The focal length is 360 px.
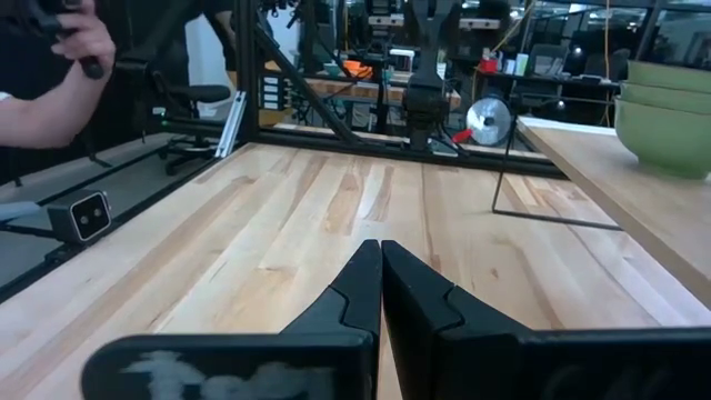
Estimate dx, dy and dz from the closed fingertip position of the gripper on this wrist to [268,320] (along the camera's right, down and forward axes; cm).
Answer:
(-8.7, 8.8, 21.0)

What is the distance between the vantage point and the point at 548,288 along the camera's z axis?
0.394 metres

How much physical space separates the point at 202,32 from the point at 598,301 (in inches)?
132.11

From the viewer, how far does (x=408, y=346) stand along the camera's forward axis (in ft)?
0.251

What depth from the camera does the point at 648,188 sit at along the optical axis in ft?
0.902

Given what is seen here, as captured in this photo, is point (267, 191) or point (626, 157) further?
point (267, 191)

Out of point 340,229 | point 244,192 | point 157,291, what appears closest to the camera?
point 157,291

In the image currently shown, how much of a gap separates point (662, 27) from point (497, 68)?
1374 millimetres

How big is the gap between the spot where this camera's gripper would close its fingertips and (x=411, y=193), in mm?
500

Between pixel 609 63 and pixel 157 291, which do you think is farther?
pixel 609 63

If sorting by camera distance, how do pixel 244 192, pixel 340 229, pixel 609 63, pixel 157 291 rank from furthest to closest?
pixel 609 63 > pixel 244 192 > pixel 340 229 > pixel 157 291

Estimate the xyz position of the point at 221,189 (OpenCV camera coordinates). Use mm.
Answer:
(-204, -17, 555)

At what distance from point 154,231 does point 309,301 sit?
0.222m

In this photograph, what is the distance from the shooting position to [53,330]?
0.288m

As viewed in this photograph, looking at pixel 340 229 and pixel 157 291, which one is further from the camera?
pixel 340 229

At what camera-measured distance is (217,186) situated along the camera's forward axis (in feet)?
1.859

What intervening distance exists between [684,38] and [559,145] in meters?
4.015

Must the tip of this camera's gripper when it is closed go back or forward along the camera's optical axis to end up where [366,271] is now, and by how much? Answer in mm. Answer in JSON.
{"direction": "back", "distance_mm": 27}

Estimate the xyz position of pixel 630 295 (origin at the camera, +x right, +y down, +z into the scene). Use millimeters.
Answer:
(304, 104, 393)

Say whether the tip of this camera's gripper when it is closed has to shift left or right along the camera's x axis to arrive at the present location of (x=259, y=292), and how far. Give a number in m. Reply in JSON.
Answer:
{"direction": "left", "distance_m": 0.103}

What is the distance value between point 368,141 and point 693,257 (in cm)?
62.8

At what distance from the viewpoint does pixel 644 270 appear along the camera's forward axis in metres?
0.439

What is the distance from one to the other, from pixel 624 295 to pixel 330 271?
0.324 m

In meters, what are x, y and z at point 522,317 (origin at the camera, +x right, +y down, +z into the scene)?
(0.163, 0.113, 0.348)

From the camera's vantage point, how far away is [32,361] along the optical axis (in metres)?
0.262

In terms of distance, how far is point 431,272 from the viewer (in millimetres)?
81

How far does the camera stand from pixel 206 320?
1.025ft
